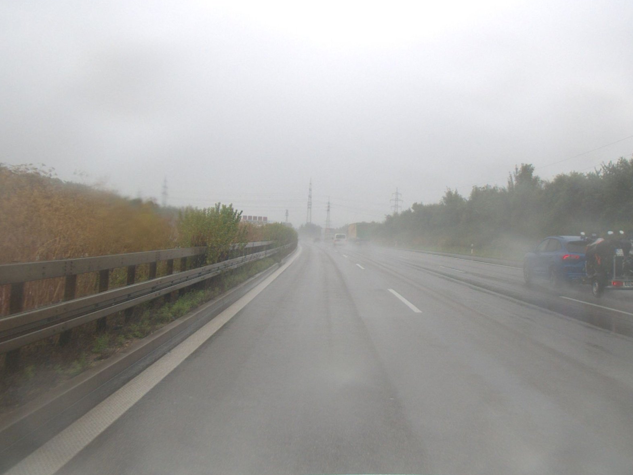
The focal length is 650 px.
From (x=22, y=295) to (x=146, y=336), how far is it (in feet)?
8.46

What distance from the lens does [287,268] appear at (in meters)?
30.7

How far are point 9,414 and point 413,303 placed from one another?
35.5 feet

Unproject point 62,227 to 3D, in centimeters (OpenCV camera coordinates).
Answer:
(-309, -11, 811)

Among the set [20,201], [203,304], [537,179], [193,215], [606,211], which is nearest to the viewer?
[20,201]

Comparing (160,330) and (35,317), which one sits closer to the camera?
(35,317)

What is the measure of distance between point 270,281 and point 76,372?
601 inches

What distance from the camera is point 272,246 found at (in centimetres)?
4024

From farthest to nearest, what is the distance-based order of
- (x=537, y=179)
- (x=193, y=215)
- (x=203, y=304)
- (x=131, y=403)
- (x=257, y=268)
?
(x=537, y=179), (x=257, y=268), (x=193, y=215), (x=203, y=304), (x=131, y=403)

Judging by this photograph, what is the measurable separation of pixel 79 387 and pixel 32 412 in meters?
0.98

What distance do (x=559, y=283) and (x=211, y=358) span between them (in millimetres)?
13489

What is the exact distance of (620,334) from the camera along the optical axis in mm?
14945

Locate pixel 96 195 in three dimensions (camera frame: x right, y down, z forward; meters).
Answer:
(-2.96, -0.54, 8.94)

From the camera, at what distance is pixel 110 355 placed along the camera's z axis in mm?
7598

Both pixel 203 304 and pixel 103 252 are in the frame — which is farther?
pixel 203 304

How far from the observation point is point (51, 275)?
23.4 ft

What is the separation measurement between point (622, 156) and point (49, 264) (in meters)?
43.5

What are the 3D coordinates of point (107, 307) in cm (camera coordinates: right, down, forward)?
(-267, 85, 849)

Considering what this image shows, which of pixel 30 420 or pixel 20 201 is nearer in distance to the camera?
pixel 30 420

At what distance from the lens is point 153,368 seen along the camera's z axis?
306 inches

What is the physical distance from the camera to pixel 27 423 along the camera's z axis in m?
5.09

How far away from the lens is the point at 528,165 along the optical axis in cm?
7037

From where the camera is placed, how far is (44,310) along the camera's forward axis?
704cm
